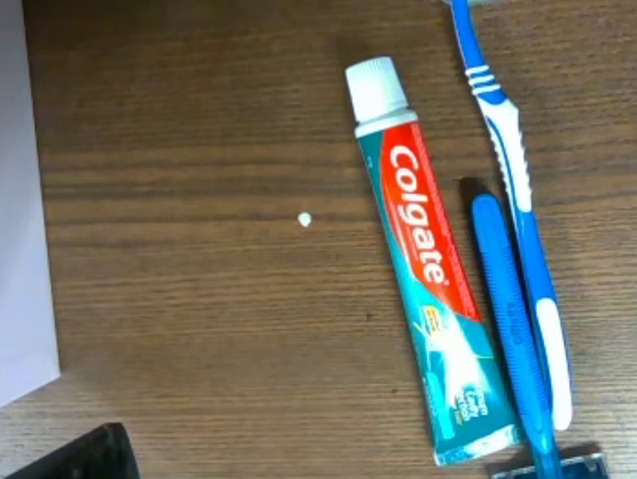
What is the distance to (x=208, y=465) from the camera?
0.246 meters

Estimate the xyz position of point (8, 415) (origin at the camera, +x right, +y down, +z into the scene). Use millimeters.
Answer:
(-125, 72, 266)

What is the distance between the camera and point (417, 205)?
192 millimetres

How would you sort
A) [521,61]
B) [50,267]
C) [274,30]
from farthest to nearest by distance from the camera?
[50,267] → [274,30] → [521,61]

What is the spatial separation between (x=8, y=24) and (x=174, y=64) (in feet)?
0.191

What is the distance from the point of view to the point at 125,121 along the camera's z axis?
237 millimetres

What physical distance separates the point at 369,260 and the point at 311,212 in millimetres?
28

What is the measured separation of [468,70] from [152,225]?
0.132 metres

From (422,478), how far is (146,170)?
0.157 meters

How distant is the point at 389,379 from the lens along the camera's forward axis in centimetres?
22.3

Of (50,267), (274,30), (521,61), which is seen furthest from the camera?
(50,267)

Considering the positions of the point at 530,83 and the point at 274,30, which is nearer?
the point at 530,83

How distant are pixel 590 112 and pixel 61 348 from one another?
0.223 metres

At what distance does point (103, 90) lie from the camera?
238mm

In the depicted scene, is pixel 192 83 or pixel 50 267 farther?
pixel 50 267

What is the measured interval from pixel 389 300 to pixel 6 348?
0.421 feet

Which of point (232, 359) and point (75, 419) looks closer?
point (232, 359)

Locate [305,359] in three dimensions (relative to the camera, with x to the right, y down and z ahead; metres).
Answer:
(-0.004, 0.046, 0.230)

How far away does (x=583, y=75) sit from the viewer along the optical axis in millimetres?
192

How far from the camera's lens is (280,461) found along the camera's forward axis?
23.8 centimetres

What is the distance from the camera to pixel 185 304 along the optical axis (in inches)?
9.46

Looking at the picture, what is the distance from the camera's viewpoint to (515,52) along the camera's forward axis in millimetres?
197

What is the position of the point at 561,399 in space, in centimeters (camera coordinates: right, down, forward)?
(8.5, 5.6, 19.8)
